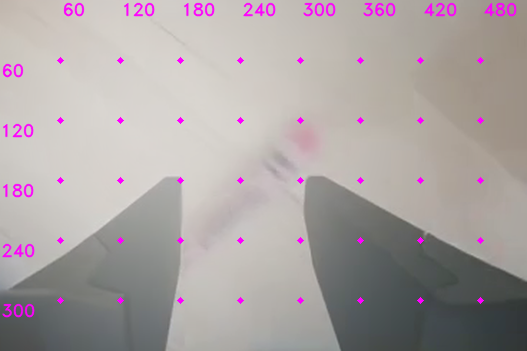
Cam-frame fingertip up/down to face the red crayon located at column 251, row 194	down
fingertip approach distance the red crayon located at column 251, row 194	2.8 cm
